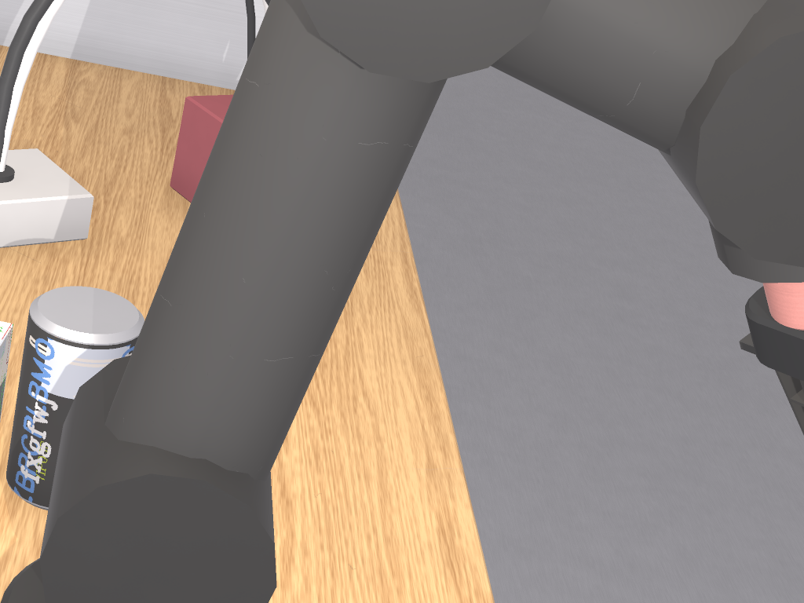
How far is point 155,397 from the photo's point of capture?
2.244 ft

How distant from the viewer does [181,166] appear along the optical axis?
1.356 meters

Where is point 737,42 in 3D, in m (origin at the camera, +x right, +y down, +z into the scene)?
(0.139, -0.107, 0.624)

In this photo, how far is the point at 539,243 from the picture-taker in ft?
12.122

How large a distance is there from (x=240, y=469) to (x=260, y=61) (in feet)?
0.627

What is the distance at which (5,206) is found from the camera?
117.2 centimetres

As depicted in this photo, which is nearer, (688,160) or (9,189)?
(688,160)

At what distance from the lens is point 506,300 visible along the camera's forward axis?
10.962 feet

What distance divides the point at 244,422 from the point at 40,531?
0.250 metres

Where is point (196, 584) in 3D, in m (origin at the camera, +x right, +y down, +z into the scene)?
(-0.095, 0.131, 0.697)

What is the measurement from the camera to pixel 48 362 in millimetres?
852

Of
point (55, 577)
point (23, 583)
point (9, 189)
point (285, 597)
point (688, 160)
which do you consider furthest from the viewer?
point (9, 189)

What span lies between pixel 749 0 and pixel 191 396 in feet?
0.974

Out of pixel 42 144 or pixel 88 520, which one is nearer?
pixel 88 520

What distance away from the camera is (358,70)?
2.010 ft

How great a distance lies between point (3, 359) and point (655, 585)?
1723 millimetres

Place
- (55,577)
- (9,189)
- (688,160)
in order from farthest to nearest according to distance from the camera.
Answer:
(9,189) → (55,577) → (688,160)

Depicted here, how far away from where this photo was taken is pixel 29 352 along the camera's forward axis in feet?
2.828

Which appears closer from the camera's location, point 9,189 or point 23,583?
point 23,583

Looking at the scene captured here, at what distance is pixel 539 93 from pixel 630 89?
4293mm

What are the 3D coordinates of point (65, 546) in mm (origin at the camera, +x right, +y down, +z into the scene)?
(-152, 111, 680)

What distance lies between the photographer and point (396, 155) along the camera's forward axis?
2.111 feet

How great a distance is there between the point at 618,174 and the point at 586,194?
0.255 m
